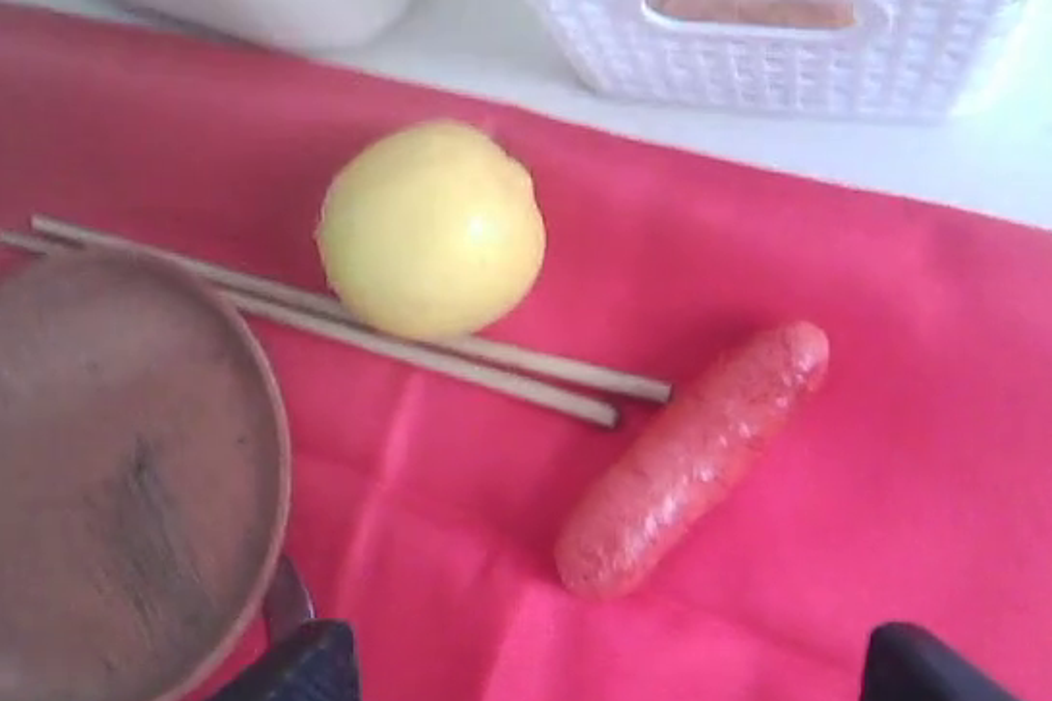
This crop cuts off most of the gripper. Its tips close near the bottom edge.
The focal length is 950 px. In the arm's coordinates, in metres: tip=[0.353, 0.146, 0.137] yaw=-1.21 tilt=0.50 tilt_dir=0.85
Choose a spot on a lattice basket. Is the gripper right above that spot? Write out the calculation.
Lattice basket: pixel (834, 58)
Where the gripper would land: (734, 591)
Error right in the picture ≈ 0.027 m
Error up in the picture ≈ 0.139 m
Picture right, in the arm's axes = (cos(yaw), sin(yaw)) = (cos(-1.21), sin(-1.21)) = (0.353, -0.936)
Picture up, in the arm's axes = (-sin(yaw), cos(yaw)) = (0.936, 0.353)
Move = error right * picture right + error up * picture up = 0.027 * (0.353, -0.936) + 0.139 * (0.936, 0.353) = (0.140, 0.024) m
New position = tip + move = (0.353, 0.146) + (0.140, 0.024) = (0.493, 0.170) m
Length of the move = sqrt(0.140^2 + 0.024^2) = 0.142 m
Lined up (within 0.02 m)? 0.142 >= 0.02, so no
